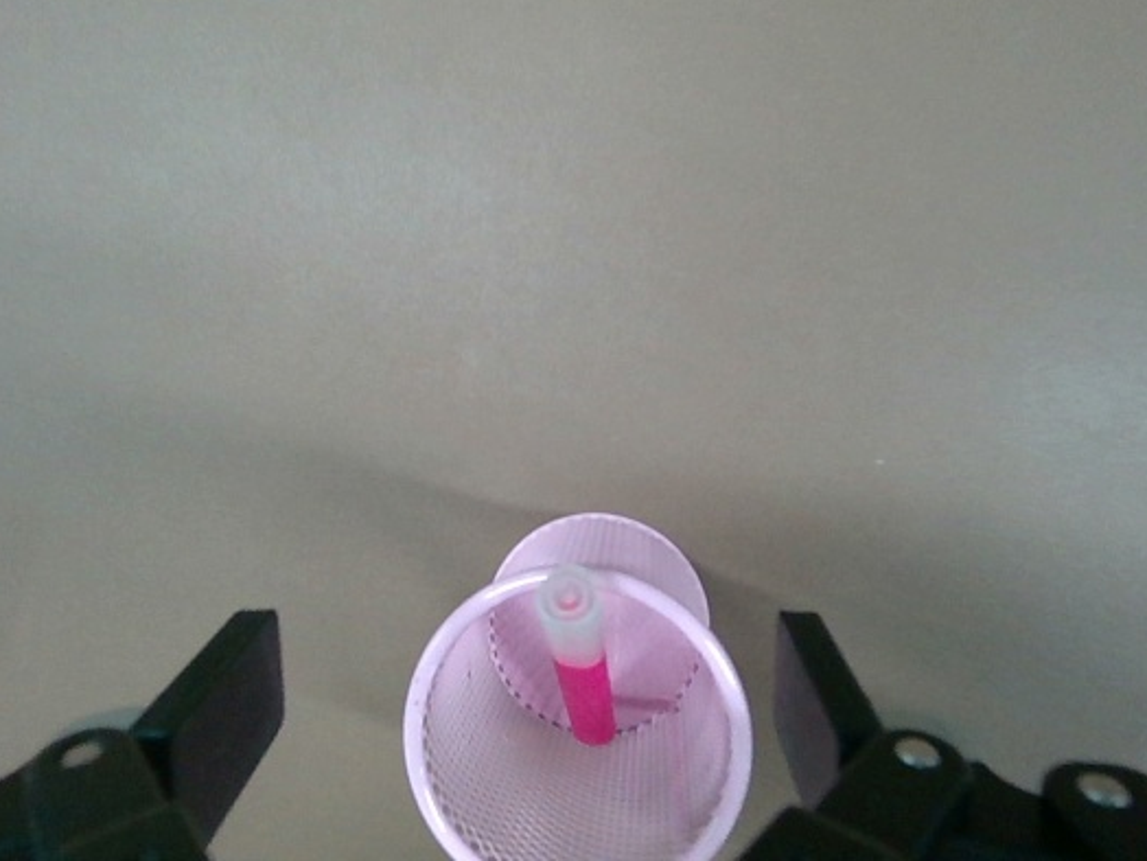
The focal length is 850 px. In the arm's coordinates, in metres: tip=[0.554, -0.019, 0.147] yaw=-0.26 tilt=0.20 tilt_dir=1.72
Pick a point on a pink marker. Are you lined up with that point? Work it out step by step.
Pink marker: pixel (581, 673)
Going straight down, the gripper lands at: (548, 626)
Error right in the image: about 0.006 m
Error up in the image: about -0.018 m
Image right, in the arm's axes = (cos(yaw), sin(yaw)) = (cos(-0.26), sin(-0.26)) = (0.966, -0.257)
Image up, in the arm's axes = (-sin(yaw), cos(yaw)) = (0.257, 0.966)
Move = error right * image right + error up * image up = 0.006 * (0.966, -0.257) + (-0.018) * (0.257, 0.966) = (0.001, -0.019) m
New position = tip + move = (0.554, -0.019) + (0.001, -0.019) = (0.555, -0.038) m
Distance to move = sqrt(0.001^2 + (-0.019)^2) = 0.019 m
Lined up (within 0.02 m)? 0.019 < 0.02, so yes
